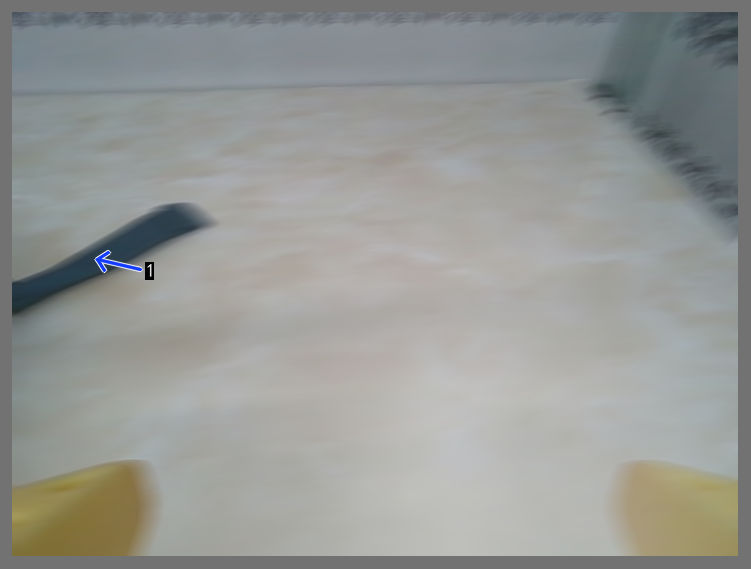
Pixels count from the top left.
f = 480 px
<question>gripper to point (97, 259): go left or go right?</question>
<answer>left</answer>
